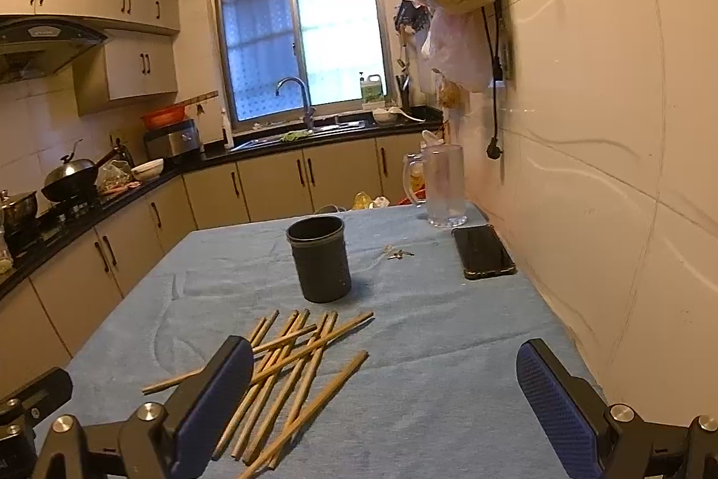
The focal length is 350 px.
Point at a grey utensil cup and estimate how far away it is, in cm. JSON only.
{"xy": [318, 275], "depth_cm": 45.9}
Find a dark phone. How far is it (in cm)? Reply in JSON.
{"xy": [484, 256], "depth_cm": 52.7}
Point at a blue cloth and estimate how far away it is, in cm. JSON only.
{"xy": [431, 468], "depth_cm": 23.5}
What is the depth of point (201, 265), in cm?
61.9
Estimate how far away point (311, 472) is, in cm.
23.9
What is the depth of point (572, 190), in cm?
51.4
